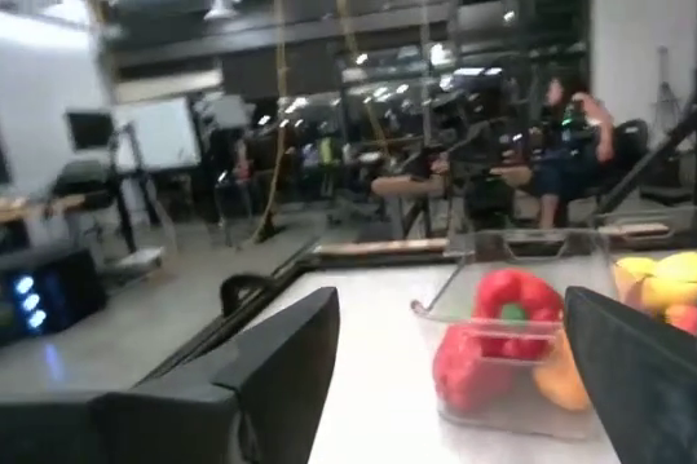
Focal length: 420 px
Which way, and how far, should the hand shift sideways to be centered on the red pepper at [473, 379]? [centimeters] Answer in JSON. Positive means right. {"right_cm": 3.9}
Along the tool's pointing axis, how far past the tip is the red pepper at [473, 379]? [centimeters] Answer in JSON. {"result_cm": 18.2}
